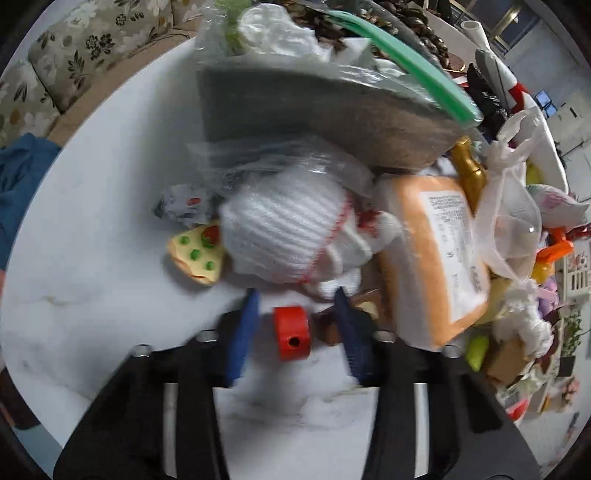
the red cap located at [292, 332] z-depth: 4 in
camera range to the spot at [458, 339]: 6 in
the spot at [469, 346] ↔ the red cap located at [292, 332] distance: 7 in
